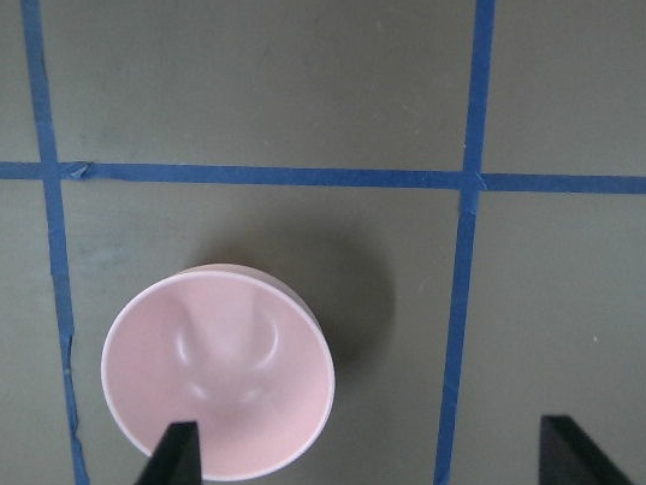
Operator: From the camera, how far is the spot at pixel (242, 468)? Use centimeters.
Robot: Approximately 30.5 cm.
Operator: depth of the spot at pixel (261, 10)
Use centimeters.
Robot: It's about 28.2 cm away.
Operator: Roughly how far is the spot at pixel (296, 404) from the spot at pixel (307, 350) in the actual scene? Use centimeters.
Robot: Estimated: 3.2 cm.
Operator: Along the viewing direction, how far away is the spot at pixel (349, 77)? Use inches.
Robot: Its depth is about 11.4 in.
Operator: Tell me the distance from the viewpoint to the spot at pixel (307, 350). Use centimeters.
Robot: Depth: 31.0 cm.
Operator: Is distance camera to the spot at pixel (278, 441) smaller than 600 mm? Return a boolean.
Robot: True
